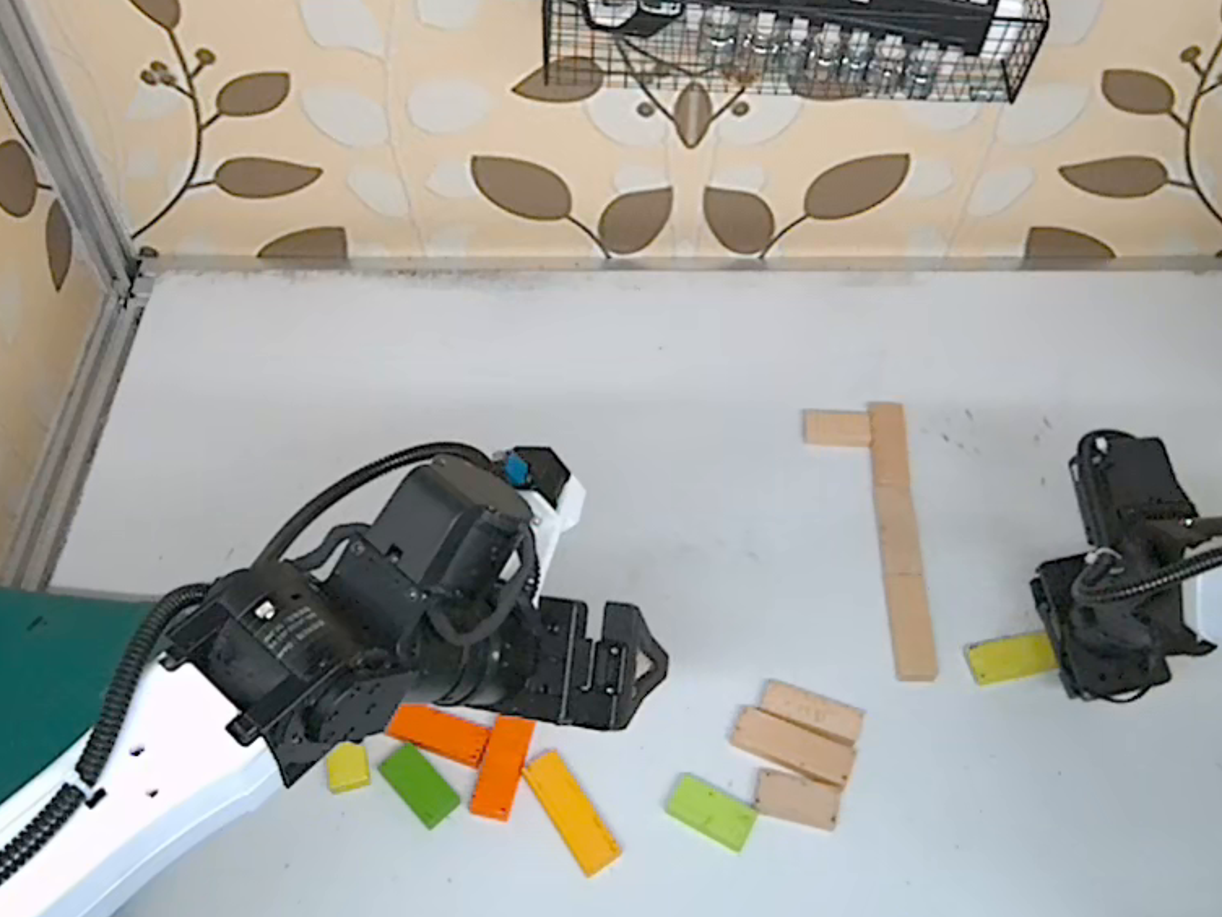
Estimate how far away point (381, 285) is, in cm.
122.1
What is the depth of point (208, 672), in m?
0.49
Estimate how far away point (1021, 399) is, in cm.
112.0
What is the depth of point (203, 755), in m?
0.47
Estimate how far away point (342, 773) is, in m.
0.89
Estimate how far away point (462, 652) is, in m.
0.59
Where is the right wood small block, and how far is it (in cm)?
(824, 430), 109.2 cm
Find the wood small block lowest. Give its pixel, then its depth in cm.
(784, 795), 87.8 cm
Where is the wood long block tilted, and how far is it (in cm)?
(891, 472), 106.3 cm
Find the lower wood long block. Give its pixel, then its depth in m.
(780, 740), 0.904 m
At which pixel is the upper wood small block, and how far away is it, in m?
(821, 711), 0.914 m
